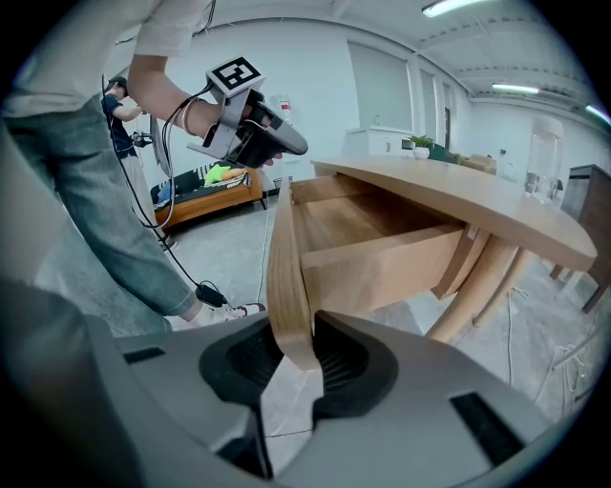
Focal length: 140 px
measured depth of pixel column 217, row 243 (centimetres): 102
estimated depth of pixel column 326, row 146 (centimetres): 182
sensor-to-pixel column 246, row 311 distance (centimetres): 42
